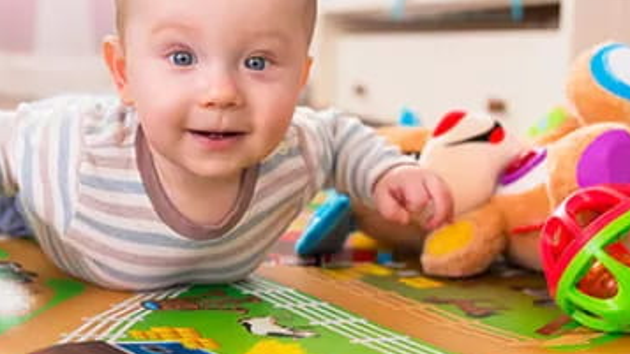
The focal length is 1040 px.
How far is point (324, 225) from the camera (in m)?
1.09
